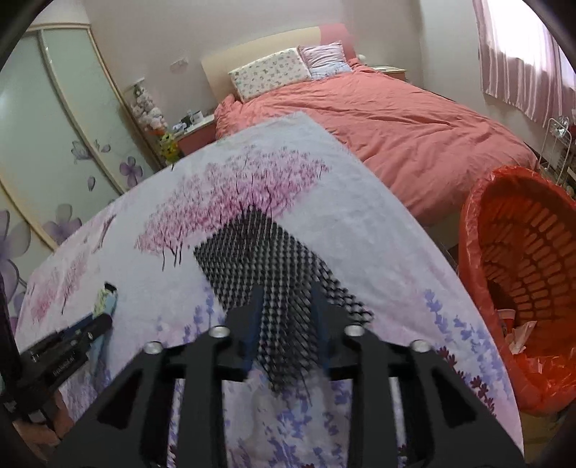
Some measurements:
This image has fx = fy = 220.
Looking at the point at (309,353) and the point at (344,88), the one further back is the point at (344,88).
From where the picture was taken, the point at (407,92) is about 101 centimeters away.
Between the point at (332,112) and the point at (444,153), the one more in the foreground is the point at (444,153).
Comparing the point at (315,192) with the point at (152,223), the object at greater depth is the point at (152,223).
